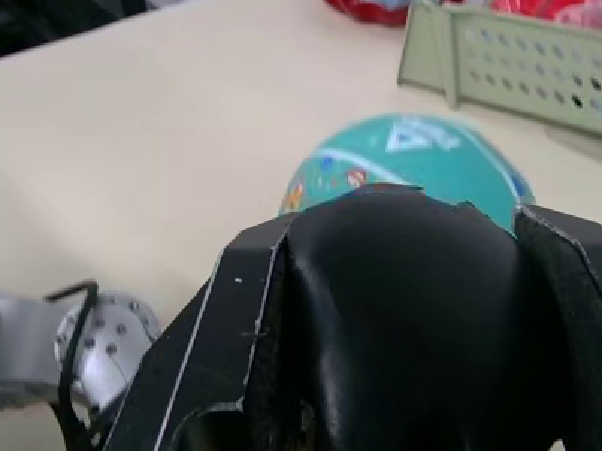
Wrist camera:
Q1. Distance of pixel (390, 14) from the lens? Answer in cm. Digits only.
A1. 76.0

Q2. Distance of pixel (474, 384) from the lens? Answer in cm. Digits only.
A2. 6.6

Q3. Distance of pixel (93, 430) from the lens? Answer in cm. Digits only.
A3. 32.5

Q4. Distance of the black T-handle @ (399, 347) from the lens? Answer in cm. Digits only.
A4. 6.8

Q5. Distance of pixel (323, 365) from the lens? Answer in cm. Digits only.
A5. 6.8

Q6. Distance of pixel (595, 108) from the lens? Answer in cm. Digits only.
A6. 54.7

